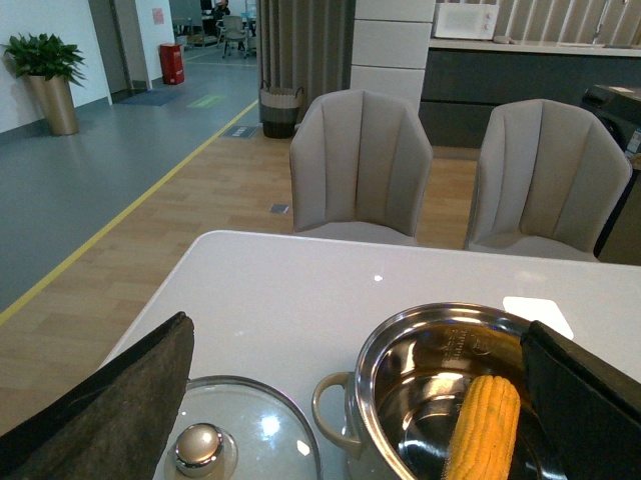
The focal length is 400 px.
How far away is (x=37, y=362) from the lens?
1544 mm

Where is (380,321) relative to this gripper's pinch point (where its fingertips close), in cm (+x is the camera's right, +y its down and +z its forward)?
(8.8, 10.0, 53.2)

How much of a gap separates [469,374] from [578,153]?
120.6 centimetres

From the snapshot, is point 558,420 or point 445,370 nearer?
point 558,420

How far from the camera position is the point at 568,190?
136.1cm

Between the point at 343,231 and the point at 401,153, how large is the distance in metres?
0.344

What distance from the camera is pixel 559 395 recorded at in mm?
85

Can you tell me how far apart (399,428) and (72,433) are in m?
0.408

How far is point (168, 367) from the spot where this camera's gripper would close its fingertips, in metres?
0.045

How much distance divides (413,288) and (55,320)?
66.84 inches

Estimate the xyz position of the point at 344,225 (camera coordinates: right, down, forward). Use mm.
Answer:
(94, -74, 1512)

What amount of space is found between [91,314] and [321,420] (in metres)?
1.792

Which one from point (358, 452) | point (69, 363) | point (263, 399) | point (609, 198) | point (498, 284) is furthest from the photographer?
point (69, 363)

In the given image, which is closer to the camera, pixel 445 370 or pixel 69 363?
pixel 445 370

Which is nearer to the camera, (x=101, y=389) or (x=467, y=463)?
(x=101, y=389)

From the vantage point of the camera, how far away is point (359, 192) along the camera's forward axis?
150.6cm

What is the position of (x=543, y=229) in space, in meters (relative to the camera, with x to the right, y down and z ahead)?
(0.817, -0.057, 1.446)

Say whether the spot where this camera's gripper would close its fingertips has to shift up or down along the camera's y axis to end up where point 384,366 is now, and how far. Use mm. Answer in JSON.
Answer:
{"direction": "down", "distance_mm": 99}

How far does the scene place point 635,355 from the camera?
58.6 cm

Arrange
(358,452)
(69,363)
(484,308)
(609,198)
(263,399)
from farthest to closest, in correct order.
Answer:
(69,363), (609,198), (263,399), (484,308), (358,452)

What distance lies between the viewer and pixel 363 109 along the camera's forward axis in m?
1.389

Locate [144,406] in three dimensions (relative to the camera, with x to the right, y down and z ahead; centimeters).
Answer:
(-3.4, 3.1, 7.7)

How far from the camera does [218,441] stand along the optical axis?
0.386 m

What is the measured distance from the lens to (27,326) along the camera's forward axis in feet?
5.599

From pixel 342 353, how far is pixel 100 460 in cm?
52.5

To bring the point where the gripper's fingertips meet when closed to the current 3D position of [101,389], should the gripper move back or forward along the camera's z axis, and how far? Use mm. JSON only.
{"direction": "back", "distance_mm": 32}

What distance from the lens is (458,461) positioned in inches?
12.43
